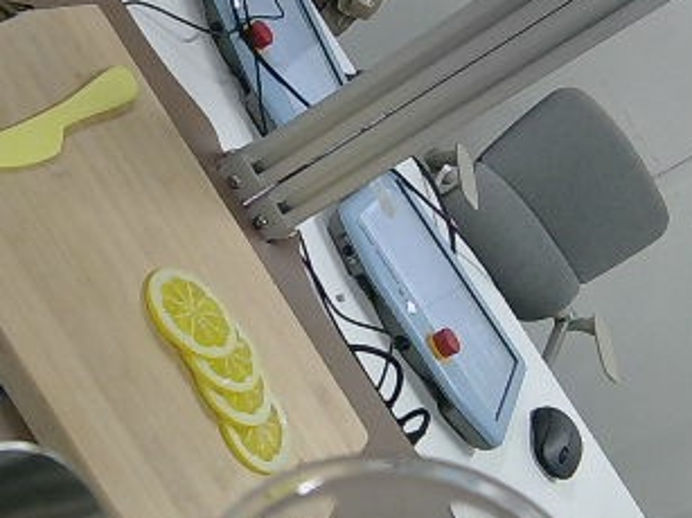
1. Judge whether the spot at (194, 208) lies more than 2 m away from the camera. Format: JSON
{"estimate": false}
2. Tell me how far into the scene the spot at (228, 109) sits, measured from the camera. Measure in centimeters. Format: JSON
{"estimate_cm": 100.8}
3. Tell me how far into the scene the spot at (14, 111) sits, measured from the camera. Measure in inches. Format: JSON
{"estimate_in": 20.5}
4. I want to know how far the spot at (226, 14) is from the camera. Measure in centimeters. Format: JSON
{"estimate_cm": 105.6}
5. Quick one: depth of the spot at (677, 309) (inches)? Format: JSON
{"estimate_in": 104.8}
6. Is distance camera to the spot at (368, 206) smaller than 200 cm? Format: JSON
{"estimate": true}
